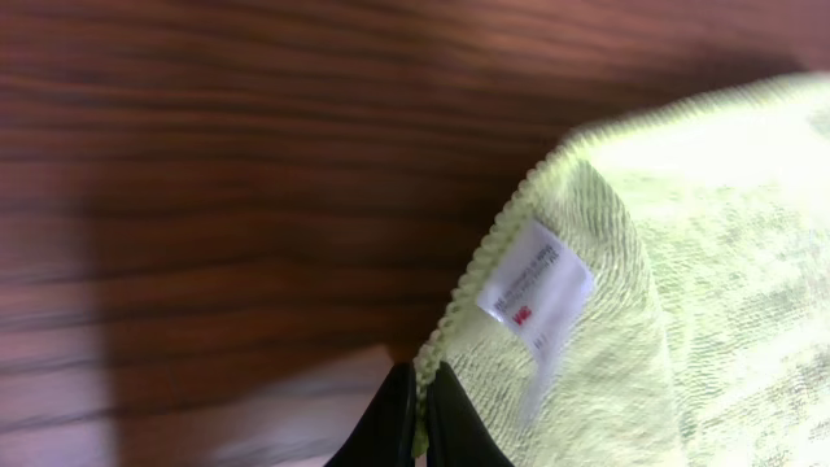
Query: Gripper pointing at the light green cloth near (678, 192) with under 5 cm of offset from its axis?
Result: No.
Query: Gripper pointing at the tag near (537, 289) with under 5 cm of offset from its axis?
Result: Yes.
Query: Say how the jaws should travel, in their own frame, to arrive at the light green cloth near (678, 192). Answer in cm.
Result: 9.0 cm to the right, 2.2 cm up and 6.5 cm forward.
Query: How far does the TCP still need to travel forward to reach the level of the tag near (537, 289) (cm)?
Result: Roughly 2.8 cm.
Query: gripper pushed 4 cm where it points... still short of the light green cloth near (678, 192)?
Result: Yes.
